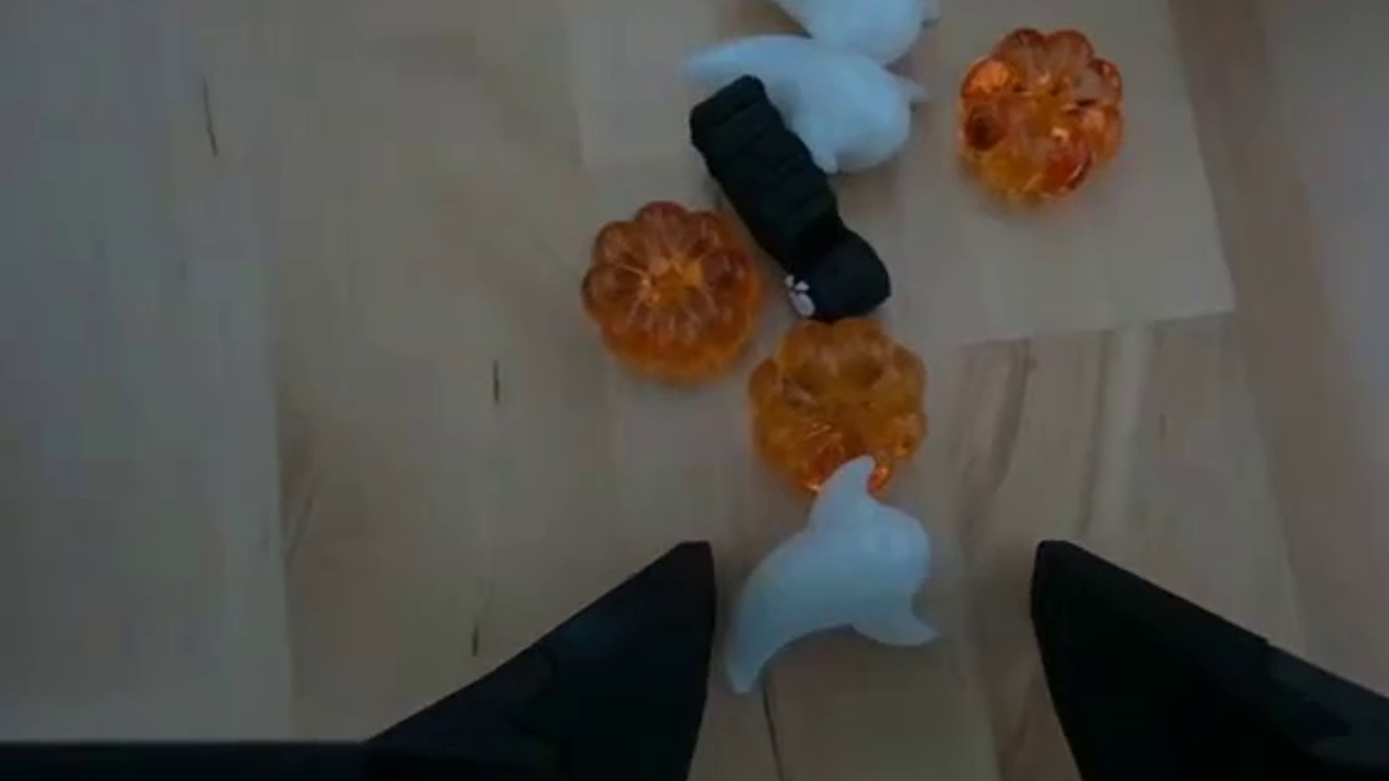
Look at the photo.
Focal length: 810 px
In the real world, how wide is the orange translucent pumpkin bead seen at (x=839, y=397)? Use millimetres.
22 millimetres

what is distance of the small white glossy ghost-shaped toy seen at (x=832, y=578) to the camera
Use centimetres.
10.3 centimetres

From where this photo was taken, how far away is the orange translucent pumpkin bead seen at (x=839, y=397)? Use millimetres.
104 millimetres

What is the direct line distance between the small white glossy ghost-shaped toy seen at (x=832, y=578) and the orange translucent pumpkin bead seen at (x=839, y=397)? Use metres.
0.023 metres

